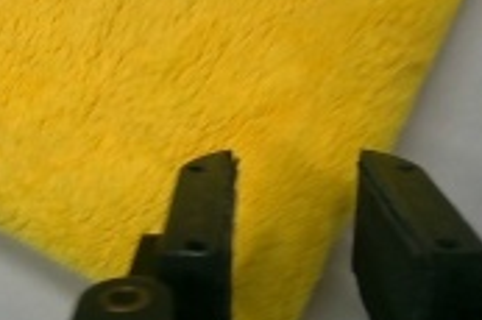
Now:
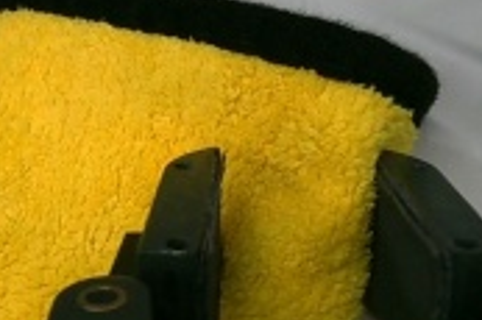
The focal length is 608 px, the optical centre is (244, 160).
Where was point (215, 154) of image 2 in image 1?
on the gripper
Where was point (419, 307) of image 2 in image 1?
on the gripper
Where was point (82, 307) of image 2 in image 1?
on the gripper
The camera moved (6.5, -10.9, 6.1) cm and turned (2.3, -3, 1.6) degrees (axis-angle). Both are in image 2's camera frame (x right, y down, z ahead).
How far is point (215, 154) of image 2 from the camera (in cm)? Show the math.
Same point in image 1: it moves with the camera, so can't triangulate
Depth by eye: about 9.0 cm
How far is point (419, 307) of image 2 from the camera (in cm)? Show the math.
Same point in image 1: it moves with the camera, so can't triangulate
Depth by eye: about 7.3 cm
